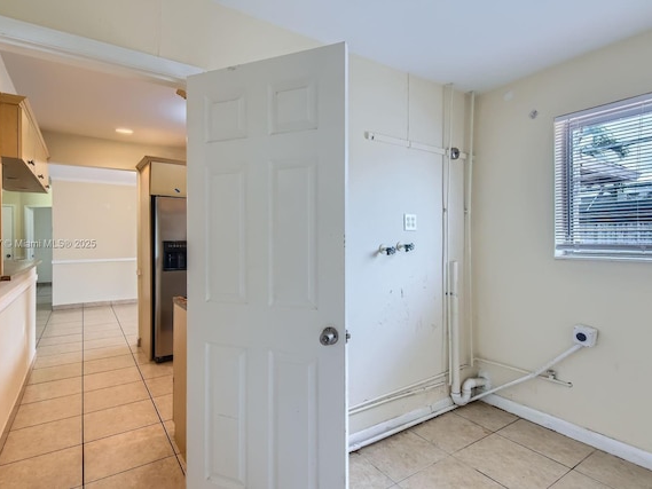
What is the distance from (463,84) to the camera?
2.56 metres

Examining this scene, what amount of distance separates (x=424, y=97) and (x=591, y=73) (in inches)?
39.5

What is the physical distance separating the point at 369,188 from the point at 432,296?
38.8 inches

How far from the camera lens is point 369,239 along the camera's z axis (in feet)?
7.32

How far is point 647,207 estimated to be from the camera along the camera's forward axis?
1970 millimetres

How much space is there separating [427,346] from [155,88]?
2.95 metres

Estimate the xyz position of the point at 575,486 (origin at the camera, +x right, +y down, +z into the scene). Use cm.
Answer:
(132, 128, 182)

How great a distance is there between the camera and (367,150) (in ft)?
7.27

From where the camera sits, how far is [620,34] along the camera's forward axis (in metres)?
1.97

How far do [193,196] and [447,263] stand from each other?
1.94m

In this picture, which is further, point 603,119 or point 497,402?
point 497,402

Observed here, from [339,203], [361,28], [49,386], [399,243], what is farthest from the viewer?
[49,386]

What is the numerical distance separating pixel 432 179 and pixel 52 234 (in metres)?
6.51

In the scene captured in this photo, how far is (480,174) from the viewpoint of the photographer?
8.96 feet

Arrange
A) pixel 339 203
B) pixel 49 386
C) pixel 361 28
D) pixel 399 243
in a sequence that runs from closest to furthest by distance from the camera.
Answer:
pixel 339 203, pixel 361 28, pixel 399 243, pixel 49 386

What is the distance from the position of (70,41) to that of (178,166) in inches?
90.1

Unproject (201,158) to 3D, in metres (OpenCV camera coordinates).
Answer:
(-0.58, -0.40, 1.53)

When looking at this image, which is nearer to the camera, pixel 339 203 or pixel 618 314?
pixel 339 203

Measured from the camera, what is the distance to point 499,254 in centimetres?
266

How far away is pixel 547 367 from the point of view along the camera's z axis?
2.38 metres

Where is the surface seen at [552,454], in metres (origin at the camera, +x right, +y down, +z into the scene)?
(1.38, 1.28, 2.09)

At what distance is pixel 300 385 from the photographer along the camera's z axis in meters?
1.40

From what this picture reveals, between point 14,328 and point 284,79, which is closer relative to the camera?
point 284,79
